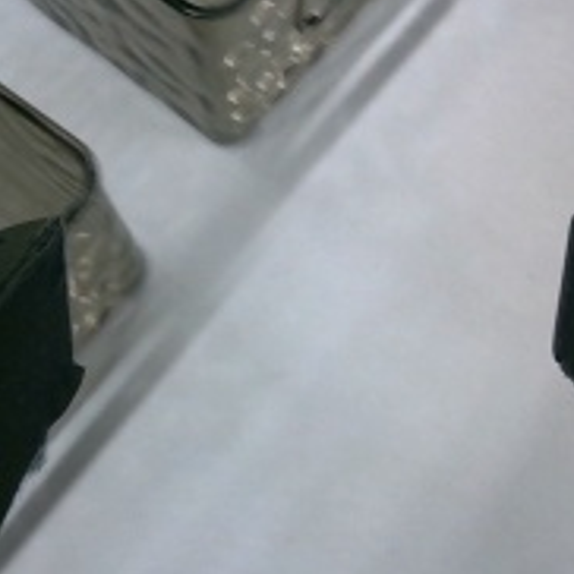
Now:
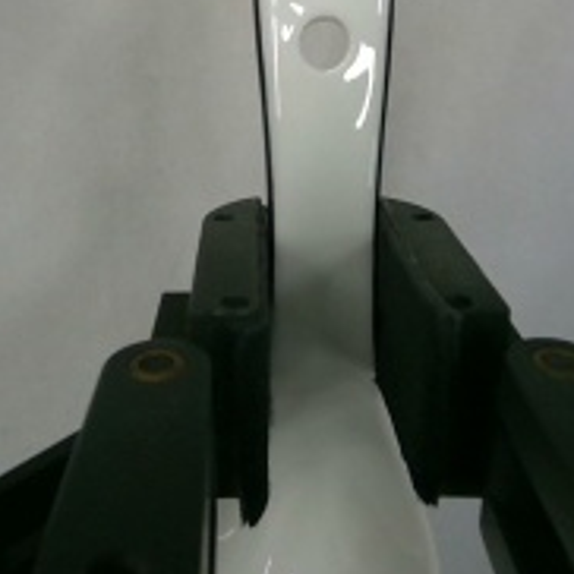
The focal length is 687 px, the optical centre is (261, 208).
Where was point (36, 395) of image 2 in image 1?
[420, 534]
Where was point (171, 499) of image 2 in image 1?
on the gripper
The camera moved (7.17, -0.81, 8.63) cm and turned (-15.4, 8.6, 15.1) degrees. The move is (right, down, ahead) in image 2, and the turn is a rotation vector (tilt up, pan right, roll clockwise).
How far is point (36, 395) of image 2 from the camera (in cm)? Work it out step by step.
Match in image 1: (420, 534)
Lens distortion: small
Corrected for the turn = (420, 534) rotated by (15.4, -8.6, -15.1) degrees = (355, 292)
Parallax in x = 355 - 36 = 319 px
Pixels from centre = 355 - 261 = 94 px
Depth = (focal length * move right - pixels from centre * move ahead) / parallax = (687 * 7.17 - 94 * 8.63) / 319 = (4925.79 - 811.22) / 319 = 4114.57 / 319 = 12.9 cm
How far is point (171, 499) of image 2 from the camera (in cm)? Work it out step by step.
Match in image 1: it moves with the camera, so can't triangulate
Estimated depth: about 5.1 cm
